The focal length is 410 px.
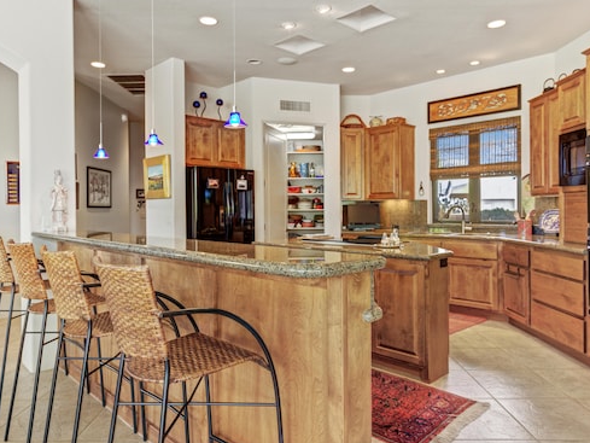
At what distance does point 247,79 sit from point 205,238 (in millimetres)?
2301

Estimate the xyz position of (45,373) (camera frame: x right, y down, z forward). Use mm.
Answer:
(-1974, 1199, 3296)

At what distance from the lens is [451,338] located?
405 centimetres

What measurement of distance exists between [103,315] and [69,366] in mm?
1438

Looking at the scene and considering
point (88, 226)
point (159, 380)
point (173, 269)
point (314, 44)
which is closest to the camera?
point (159, 380)

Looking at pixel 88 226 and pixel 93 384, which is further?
pixel 88 226

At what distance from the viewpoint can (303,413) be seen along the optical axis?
5.11ft

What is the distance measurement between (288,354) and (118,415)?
1.63 meters

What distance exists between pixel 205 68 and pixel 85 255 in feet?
10.1

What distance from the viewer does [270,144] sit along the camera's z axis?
231 inches

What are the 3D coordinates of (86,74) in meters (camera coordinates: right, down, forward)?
(-2.84, -2.01, 5.56)

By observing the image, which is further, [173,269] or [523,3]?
[523,3]

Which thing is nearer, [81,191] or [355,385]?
[355,385]

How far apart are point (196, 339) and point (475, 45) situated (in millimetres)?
4485

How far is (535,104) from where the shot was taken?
4441 mm

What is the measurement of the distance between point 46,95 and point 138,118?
507 centimetres

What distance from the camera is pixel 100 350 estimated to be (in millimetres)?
2810

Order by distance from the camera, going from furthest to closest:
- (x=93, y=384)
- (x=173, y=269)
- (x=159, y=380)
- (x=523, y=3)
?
(x=523, y=3) → (x=93, y=384) → (x=173, y=269) → (x=159, y=380)

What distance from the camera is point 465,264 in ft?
15.8

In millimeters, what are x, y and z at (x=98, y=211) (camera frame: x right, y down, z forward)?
(-3277, -165, 6870)

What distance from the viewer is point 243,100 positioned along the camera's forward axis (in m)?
5.82

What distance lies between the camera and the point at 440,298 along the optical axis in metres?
3.03

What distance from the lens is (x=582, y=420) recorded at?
8.14 ft
